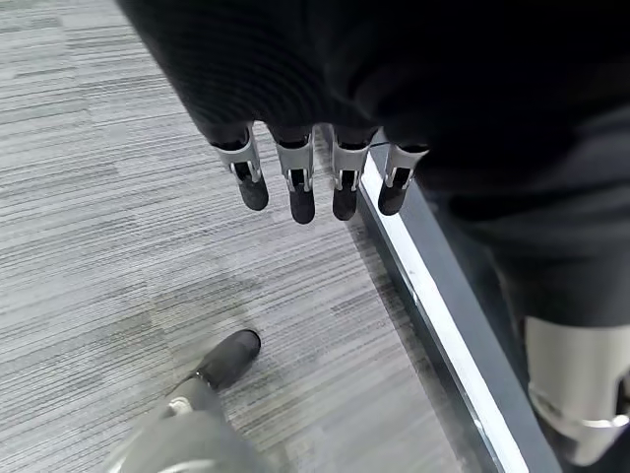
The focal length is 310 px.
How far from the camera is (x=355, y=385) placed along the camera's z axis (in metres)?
0.550

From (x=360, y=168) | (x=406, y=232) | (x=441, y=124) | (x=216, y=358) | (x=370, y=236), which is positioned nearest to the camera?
(x=441, y=124)

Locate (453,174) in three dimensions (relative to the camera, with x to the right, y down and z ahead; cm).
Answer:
(2.9, -1.7, 6.8)

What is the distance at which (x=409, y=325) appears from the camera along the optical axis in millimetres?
602

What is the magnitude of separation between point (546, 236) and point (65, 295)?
583 mm

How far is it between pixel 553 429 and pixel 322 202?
54.6 cm

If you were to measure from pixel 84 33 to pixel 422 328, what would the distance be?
31.67 inches

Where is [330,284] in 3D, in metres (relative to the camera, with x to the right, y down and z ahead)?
(0.016, 0.056, 0.573)

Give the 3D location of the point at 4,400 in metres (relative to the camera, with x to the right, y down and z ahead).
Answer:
(-0.436, 0.201, 0.416)

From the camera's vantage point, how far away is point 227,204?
545 millimetres

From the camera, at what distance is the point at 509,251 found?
69 mm

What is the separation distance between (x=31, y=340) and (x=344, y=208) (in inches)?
20.23

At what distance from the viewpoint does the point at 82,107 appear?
0.518 m

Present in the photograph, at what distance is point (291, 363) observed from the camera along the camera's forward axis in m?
0.527

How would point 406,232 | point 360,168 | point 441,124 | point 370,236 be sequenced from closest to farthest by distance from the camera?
point 441,124
point 360,168
point 406,232
point 370,236

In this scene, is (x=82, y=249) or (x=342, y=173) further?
(x=82, y=249)

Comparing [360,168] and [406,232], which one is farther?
[406,232]

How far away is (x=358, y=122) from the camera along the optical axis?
0.083m

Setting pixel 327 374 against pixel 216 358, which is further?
pixel 327 374

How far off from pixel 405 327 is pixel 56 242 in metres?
0.600

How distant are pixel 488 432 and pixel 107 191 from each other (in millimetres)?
727

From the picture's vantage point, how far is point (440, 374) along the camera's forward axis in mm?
570

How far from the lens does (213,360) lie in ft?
1.522
